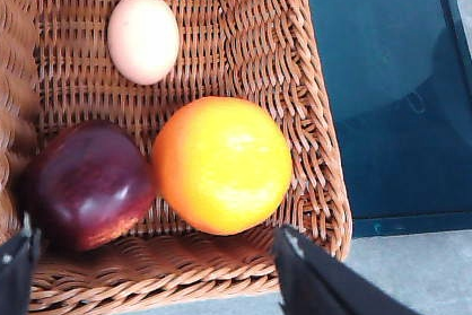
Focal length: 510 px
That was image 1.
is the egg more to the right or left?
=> left
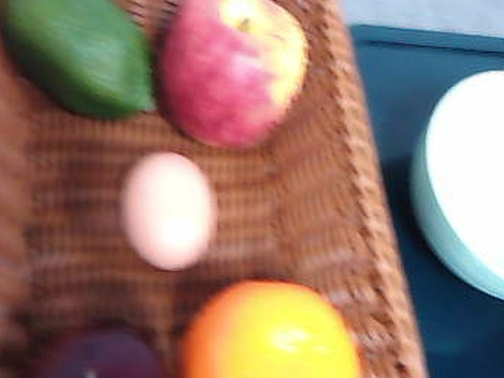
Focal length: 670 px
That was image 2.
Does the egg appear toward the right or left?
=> left
